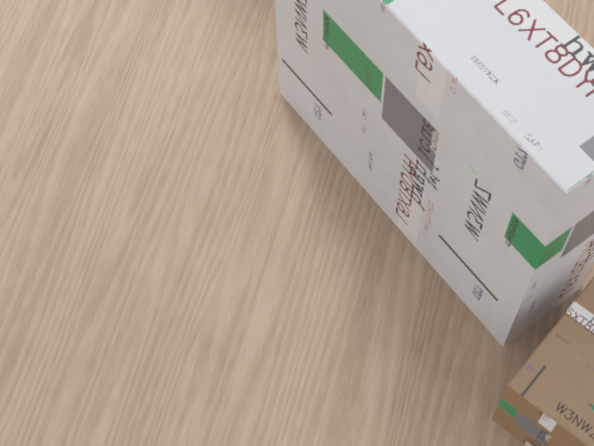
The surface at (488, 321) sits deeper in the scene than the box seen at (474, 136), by 117 millimetres.
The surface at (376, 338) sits 632 millimetres from the camera.
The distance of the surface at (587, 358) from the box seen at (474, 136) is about 138 millimetres.
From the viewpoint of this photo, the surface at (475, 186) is 536 millimetres away.
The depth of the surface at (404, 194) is 623 millimetres.
